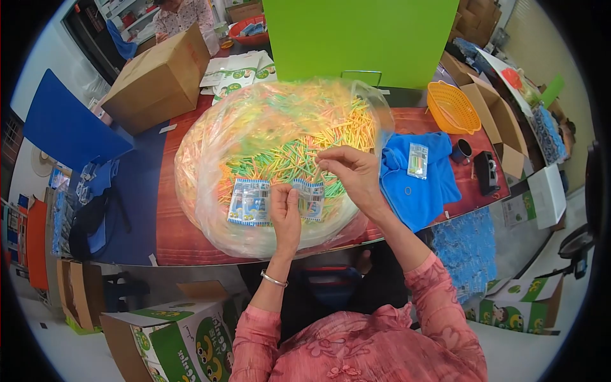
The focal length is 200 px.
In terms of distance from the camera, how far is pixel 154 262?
0.47 metres

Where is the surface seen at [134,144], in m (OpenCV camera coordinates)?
(-0.722, -0.204, 0.614)

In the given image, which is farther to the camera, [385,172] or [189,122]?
[189,122]

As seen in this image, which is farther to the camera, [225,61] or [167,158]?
[225,61]

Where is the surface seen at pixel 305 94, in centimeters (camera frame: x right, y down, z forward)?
(1.5, -28.7, 53.5)

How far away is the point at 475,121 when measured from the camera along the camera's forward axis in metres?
0.50

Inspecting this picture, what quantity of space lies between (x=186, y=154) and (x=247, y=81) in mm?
357

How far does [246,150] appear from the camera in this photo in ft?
1.59

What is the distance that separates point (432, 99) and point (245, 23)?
3.085ft

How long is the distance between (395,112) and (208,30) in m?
0.90

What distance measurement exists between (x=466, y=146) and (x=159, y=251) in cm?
105.3

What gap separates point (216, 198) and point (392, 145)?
49.5 cm

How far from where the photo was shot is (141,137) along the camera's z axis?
0.62 metres

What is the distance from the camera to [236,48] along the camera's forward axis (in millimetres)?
743

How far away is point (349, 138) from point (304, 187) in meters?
0.24

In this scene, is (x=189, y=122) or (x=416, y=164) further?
(x=189, y=122)

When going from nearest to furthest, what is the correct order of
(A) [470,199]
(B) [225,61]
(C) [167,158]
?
1. (A) [470,199]
2. (C) [167,158]
3. (B) [225,61]

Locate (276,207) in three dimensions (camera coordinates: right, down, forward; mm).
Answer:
(-45, 31, 370)

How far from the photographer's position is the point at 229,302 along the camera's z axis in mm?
609

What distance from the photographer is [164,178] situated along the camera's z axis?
0.56m

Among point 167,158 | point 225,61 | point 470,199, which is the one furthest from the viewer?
point 225,61

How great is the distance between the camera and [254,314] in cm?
32.7

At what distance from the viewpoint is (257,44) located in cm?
67.0
